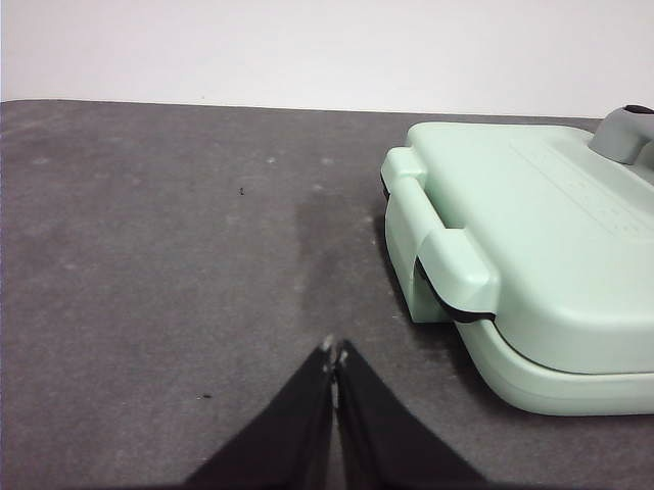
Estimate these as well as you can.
Question: distance camera the point at x=538, y=32
Give it in mm. Leave out the unit.
Answer: 679

Question: The point at x=552, y=277 — depth? Give it in mm. Leave out the unit.
Answer: 214

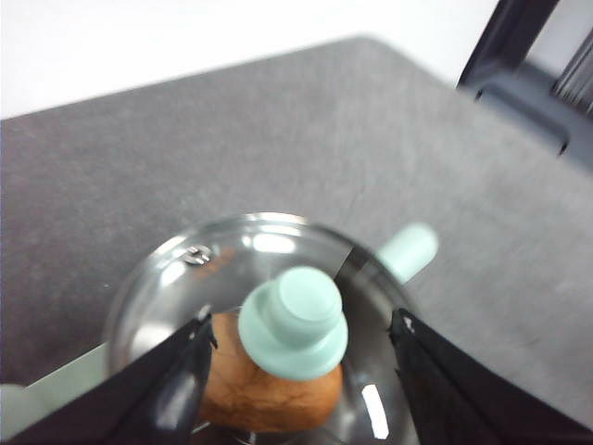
Question: distance camera the point at x=324, y=83
Give it in mm. Leave out the unit.
Answer: 668

Question: The point at x=237, y=128 — depth? Give it in mm. Leave out the unit.
Answer: 538

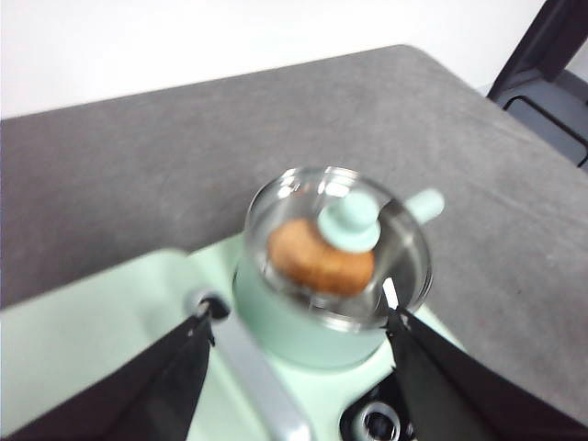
Question: distance camera the point at x=503, y=353
Give it in mm. Leave out the unit.
Answer: 483

Question: The point at x=56, y=24 — depth? Give it in mm. Leave out the unit.
Answer: 479

